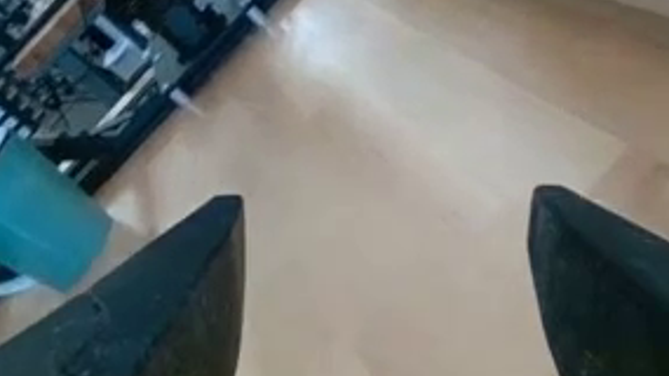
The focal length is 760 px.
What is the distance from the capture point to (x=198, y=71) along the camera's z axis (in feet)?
2.385

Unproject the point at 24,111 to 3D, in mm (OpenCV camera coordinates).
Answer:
(-1002, -248, 2435)

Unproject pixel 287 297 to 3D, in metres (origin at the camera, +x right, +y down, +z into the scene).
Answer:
(-0.025, 0.055, 0.403)

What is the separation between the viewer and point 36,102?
2462mm

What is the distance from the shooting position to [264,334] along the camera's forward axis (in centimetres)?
39.5

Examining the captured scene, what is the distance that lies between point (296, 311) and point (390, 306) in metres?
0.067

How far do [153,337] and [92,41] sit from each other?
2.538 metres

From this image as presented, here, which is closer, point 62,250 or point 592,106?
point 592,106

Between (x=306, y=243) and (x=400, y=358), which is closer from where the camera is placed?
(x=400, y=358)

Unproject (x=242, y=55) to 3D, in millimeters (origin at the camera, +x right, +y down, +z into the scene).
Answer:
(-86, -125, 706)

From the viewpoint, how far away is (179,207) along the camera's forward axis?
1.914 feet

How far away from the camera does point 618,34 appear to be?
341mm

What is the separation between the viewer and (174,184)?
61.6 centimetres

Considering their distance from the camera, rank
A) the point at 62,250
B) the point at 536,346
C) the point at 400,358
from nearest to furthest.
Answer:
the point at 536,346, the point at 400,358, the point at 62,250

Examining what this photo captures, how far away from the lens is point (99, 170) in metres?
0.760

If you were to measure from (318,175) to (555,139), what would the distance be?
0.168m

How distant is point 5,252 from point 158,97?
214 mm

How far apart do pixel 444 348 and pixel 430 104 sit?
0.525 ft

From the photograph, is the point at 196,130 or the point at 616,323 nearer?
the point at 616,323

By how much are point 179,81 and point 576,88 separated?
1.527ft

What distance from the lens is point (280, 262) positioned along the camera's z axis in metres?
0.430

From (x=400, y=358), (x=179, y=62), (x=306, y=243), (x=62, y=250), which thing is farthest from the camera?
(x=179, y=62)

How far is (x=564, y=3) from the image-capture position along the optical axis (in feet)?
1.272
